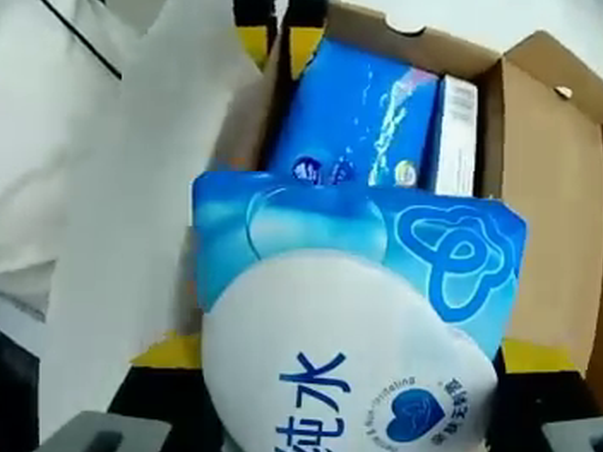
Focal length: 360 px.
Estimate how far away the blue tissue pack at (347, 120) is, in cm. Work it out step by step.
Physical size ≈ 9.1 cm
Opposite edges: (292, 103), (424, 145)
Apparent size = √((424 − 292)² + (145 − 103)²) = 139 px
Depth = focal length × physical size / apparent size = 360 × 9.1 / 139 = 23.6 cm
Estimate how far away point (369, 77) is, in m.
0.24
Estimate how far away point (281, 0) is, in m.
0.32
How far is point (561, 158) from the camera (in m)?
0.24
